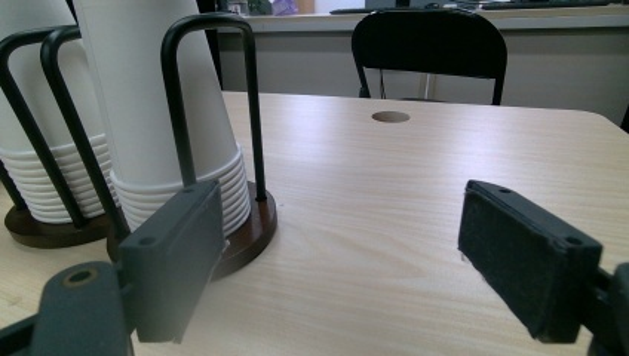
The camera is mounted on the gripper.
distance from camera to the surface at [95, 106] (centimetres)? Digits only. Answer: 21.2
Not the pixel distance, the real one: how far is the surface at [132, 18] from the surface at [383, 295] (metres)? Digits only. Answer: 0.175
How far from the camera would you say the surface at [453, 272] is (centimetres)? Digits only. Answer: 18.0
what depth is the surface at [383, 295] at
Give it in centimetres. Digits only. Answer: 16.7
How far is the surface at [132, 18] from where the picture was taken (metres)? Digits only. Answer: 0.137
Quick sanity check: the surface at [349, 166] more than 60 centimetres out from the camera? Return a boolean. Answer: false
